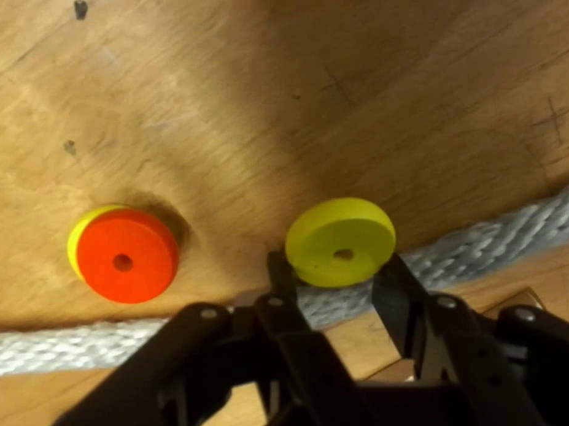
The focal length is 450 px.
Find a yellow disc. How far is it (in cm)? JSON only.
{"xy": [340, 241], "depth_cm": 15.1}
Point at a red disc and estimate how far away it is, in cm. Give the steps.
Location: (128, 245)
Edges: (72, 228), (173, 278)
Apparent size = sqrt((173 - 72)^2 + (278 - 228)^2) = 113 px
Actual size ≈ 4.2 cm
Distance from the camera = focal length * actual size / apparent size = 450 * 4.2 / 113 = 16.7 cm
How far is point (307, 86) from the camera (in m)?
0.15
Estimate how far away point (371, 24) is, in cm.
14.3
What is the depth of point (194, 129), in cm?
16.0
